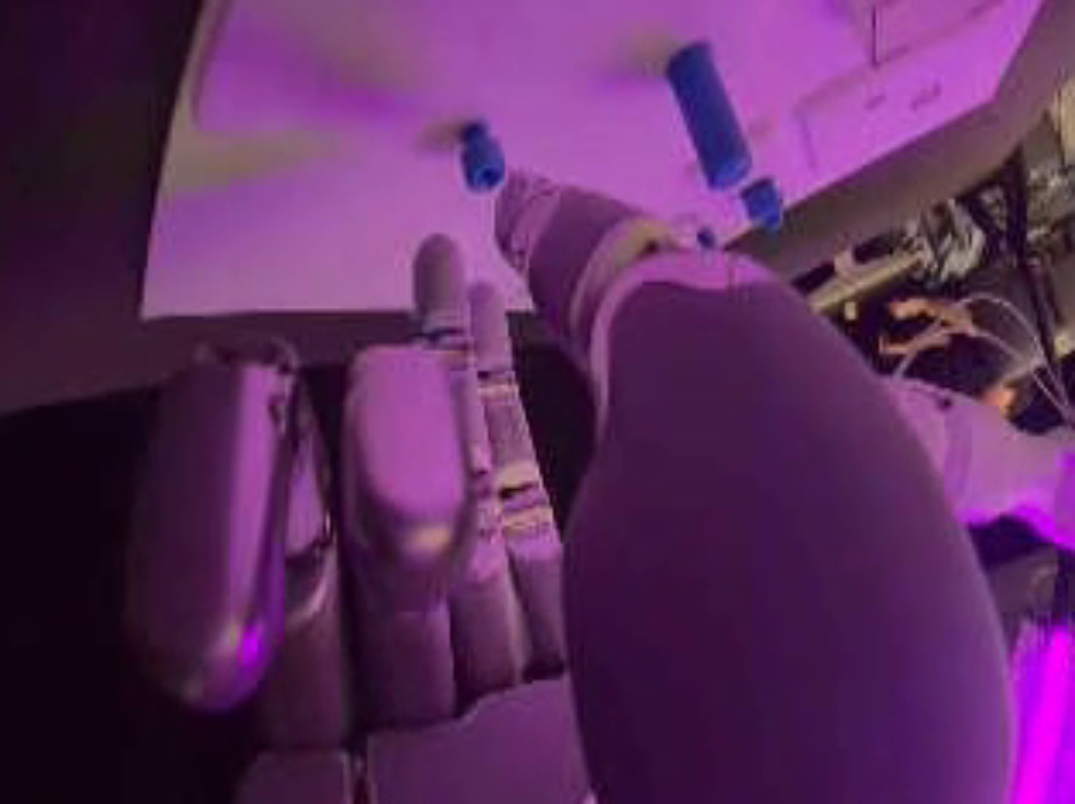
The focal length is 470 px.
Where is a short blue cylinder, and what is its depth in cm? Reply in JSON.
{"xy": [709, 115], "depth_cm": 13.5}
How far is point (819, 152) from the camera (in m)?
0.272
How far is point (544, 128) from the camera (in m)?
0.156
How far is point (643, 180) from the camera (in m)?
0.225
